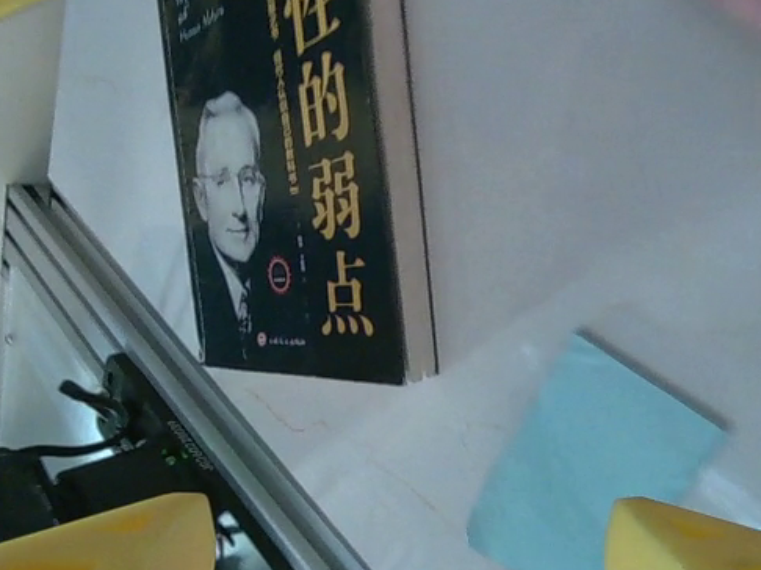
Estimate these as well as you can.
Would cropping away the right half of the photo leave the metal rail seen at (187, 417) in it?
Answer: Yes
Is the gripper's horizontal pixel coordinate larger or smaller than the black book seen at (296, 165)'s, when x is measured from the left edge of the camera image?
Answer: Larger
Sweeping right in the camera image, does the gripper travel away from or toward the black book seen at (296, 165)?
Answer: Away from
